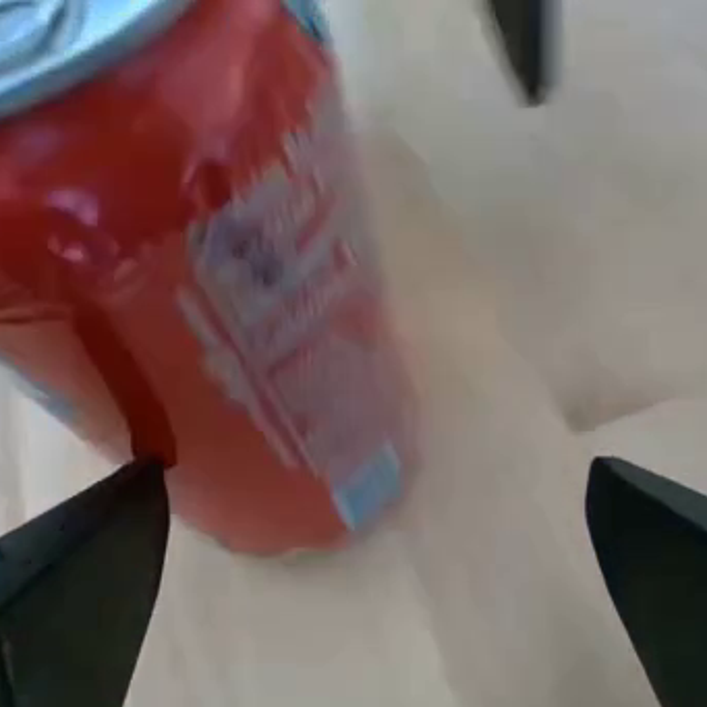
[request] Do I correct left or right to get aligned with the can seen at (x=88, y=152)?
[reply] Left
